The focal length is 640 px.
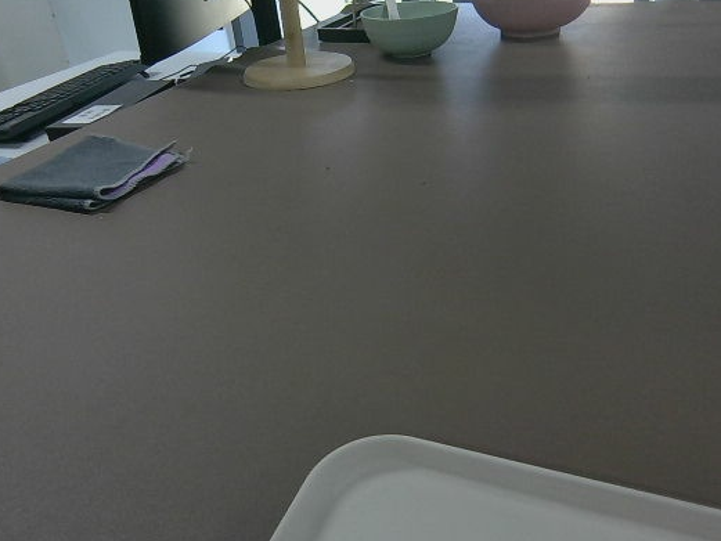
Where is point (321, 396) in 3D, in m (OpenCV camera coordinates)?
(-0.019, 0.062, 0.313)

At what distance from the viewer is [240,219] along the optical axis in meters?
0.495

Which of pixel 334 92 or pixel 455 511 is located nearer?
pixel 455 511

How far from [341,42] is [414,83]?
29.6cm

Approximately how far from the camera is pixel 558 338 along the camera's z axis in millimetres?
335

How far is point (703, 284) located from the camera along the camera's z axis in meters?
0.365

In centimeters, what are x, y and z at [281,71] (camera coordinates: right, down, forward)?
(-10.2, -25.8, 83.9)

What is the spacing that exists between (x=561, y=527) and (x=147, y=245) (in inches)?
13.63

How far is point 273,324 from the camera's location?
1.214 feet

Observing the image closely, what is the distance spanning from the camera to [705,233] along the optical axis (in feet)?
1.354

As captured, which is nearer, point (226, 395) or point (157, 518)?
point (157, 518)

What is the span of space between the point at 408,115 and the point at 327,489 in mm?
487

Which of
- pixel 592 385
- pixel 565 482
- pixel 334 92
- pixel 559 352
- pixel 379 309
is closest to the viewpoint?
pixel 565 482

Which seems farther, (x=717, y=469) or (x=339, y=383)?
(x=339, y=383)

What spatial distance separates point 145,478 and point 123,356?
0.097 meters

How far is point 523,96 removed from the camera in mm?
695

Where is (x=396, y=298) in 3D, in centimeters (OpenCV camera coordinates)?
(2.1, 1.6, 38.1)

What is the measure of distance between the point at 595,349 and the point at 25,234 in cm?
42.8

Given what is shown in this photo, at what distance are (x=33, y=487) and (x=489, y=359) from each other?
0.720ft

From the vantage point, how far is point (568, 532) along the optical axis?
235mm

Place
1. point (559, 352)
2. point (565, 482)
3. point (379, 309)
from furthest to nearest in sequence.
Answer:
point (379, 309) > point (559, 352) > point (565, 482)

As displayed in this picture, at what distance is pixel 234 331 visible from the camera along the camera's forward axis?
1.203 ft

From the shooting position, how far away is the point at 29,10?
217.3 centimetres
